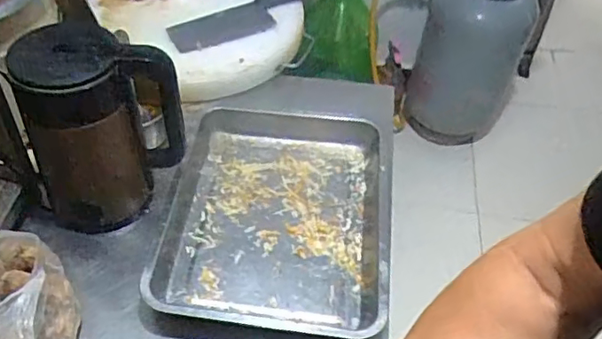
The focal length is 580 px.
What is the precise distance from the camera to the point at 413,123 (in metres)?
2.034

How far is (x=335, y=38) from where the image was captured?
1797 millimetres

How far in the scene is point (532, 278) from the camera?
40.8 centimetres

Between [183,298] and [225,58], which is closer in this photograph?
[183,298]

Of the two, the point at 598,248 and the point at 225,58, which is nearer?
the point at 598,248

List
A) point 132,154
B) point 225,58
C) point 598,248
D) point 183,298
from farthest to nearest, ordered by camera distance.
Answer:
point 225,58 > point 132,154 > point 183,298 > point 598,248

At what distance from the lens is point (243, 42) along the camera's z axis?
3.381ft

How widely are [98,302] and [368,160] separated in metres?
0.439

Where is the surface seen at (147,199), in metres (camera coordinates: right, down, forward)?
(-0.220, 0.043, 0.804)

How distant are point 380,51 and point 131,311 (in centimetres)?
144.2

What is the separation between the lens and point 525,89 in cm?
248.2

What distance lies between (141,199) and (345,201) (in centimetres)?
29.2

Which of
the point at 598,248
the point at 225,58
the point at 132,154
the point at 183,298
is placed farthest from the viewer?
the point at 225,58

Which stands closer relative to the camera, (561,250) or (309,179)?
(561,250)

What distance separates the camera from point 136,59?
659 millimetres

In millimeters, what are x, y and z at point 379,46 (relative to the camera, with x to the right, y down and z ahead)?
(240, -377, 1932)

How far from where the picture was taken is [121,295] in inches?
27.71

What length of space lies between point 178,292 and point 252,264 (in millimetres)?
105

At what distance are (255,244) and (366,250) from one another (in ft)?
0.487

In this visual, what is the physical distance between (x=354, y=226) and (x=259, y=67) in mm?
332

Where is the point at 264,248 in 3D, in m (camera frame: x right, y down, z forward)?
(-0.050, 0.107, 0.767)

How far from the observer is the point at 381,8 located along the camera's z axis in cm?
188.7

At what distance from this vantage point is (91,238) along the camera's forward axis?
29.94 inches
